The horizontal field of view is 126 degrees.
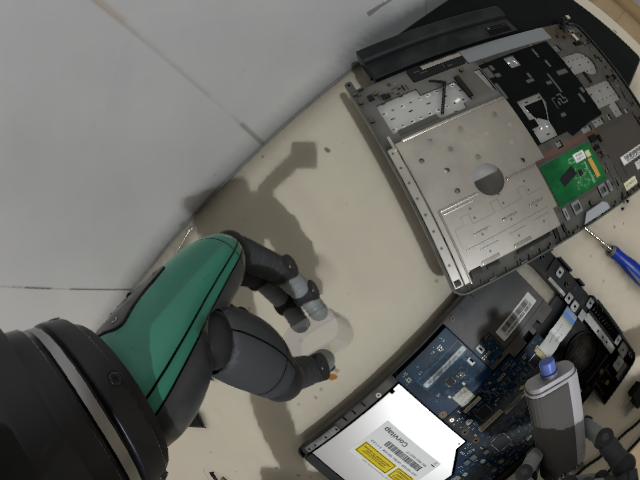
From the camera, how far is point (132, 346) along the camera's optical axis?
0.06m

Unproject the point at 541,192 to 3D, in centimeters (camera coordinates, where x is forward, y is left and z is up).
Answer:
(21.0, -20.4, 4.4)

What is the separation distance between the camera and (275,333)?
4.25 inches

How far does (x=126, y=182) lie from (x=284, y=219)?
0.18 meters

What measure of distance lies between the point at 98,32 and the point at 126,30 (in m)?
0.02

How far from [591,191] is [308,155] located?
31.6cm

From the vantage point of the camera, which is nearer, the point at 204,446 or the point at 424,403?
the point at 424,403

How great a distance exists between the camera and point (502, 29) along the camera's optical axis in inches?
9.02

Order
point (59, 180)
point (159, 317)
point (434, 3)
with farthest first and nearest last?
point (434, 3) → point (59, 180) → point (159, 317)

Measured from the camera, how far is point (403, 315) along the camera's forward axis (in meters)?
0.28

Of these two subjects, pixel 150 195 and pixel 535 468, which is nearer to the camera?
pixel 535 468

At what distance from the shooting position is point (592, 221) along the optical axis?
0.619 feet

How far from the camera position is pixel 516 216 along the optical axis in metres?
0.21

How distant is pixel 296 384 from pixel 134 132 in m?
0.24

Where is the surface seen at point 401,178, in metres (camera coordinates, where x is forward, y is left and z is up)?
(0.250, -0.073, 0.055)

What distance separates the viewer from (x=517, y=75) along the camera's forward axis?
0.23 meters

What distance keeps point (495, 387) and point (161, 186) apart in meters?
0.41

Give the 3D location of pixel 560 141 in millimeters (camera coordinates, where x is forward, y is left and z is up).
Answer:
(209, -241, 99)

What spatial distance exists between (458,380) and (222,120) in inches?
13.99

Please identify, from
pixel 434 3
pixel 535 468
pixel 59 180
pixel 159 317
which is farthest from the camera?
pixel 434 3

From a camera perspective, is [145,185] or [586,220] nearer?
[586,220]

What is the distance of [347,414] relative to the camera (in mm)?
266

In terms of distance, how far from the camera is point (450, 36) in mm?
246
